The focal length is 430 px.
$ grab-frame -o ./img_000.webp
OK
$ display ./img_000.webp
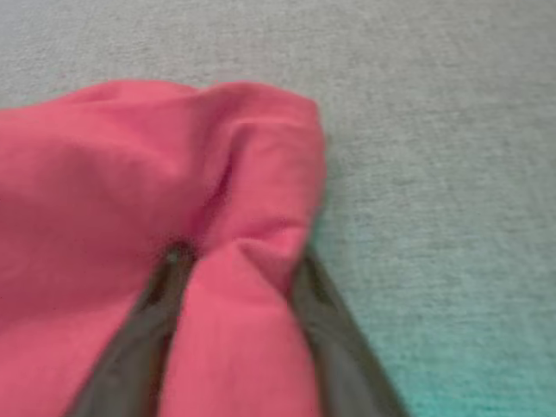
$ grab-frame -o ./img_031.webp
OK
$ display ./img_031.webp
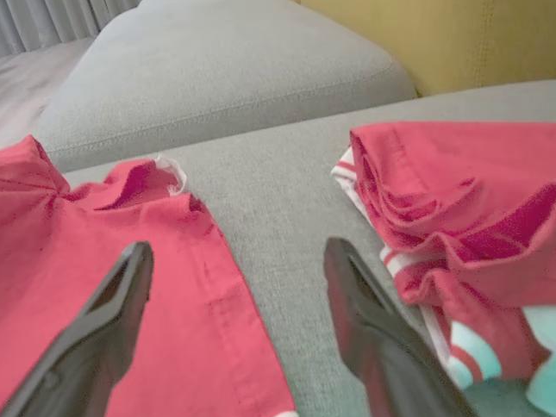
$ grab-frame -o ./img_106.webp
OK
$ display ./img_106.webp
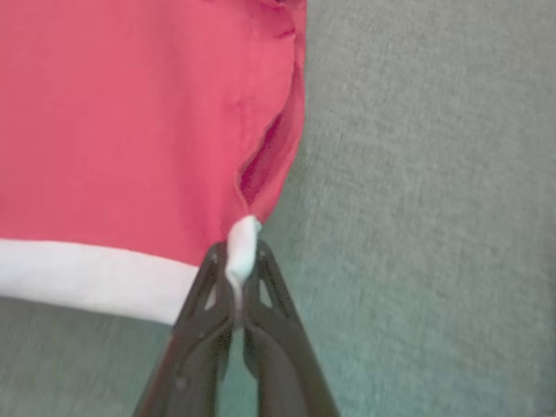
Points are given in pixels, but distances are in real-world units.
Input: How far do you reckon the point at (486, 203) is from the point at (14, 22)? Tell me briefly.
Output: Around 19.6 cm, point to point.
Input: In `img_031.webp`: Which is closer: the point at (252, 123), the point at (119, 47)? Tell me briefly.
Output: That would be the point at (252, 123).
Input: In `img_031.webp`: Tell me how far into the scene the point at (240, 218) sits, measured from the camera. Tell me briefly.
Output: Close to 24.1 cm.
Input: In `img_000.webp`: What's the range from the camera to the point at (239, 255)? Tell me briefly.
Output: It's roughly 9.2 cm from the lens.
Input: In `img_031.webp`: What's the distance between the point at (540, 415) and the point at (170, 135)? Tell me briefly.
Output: Straight line: 47.5 cm.
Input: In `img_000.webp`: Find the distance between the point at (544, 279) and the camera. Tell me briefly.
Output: It's roughly 9.3 cm from the lens.
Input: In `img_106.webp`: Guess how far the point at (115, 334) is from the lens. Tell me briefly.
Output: 12.5 cm from the camera.
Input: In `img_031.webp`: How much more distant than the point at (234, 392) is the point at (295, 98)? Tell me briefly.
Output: Just about 40.1 cm.
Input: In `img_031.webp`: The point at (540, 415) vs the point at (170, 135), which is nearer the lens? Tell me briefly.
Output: The nearer one is the point at (540, 415).
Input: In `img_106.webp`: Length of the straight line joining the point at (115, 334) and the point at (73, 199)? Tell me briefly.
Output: It comes to 4.7 cm.
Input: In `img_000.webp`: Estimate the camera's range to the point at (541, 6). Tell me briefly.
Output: It's about 15.0 cm away.
